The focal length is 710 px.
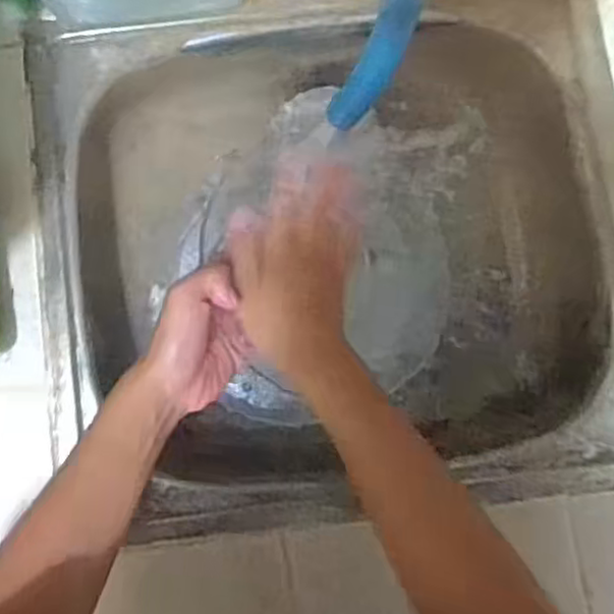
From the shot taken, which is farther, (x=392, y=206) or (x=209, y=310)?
(x=392, y=206)

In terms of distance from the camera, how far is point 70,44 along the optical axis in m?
0.485

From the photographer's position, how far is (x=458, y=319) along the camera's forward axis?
0.636 m

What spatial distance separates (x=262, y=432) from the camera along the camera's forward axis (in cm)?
59.9

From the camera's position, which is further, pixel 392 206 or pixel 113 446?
pixel 392 206

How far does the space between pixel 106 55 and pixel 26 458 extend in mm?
296

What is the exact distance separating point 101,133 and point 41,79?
0.287 ft

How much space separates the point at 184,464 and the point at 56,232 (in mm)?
228

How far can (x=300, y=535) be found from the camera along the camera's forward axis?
51.5 cm

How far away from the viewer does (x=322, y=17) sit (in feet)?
1.703

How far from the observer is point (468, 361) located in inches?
24.79

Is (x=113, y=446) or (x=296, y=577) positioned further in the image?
(x=296, y=577)

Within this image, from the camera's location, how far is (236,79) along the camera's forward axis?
23.41 inches

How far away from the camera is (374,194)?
0.530 metres

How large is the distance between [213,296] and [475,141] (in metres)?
0.268

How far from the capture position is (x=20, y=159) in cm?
49.1

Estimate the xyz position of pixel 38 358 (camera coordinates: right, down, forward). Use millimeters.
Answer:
(-192, 36, 495)

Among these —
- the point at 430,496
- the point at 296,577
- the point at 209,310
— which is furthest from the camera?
the point at 296,577

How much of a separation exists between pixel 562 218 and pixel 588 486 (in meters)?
0.194

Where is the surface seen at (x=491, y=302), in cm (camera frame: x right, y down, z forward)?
(15.3, -0.8, 62.9)

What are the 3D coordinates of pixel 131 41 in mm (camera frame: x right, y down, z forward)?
(-134, -202, 503)

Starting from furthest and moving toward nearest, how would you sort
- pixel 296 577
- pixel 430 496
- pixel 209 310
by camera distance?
pixel 296 577
pixel 209 310
pixel 430 496

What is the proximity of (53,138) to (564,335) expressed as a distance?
0.421 metres
